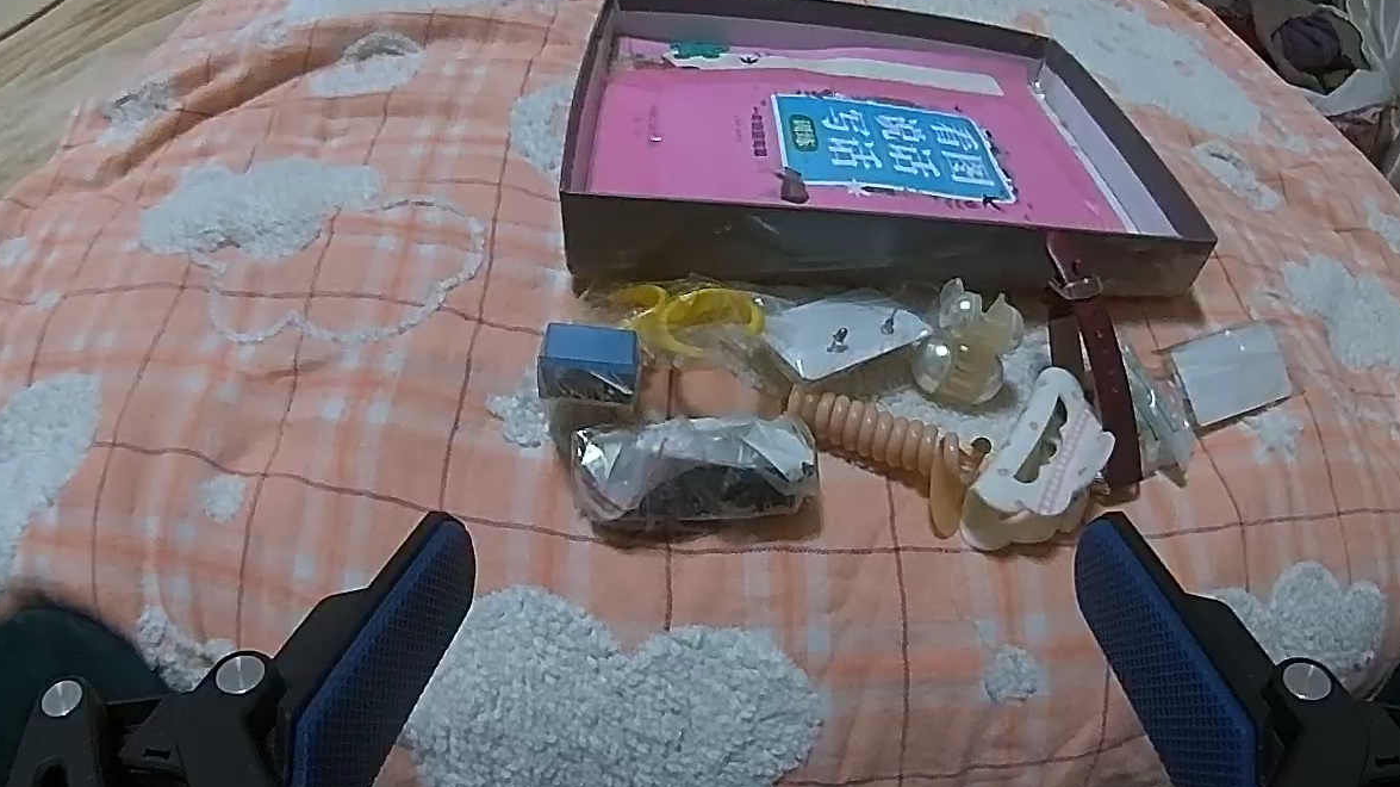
object width the small blue box at pixel (580, 361) = 3 cm
the small blue box at pixel (580, 361)/the shallow dark box at pixel (627, 237) farther from lens = the shallow dark box
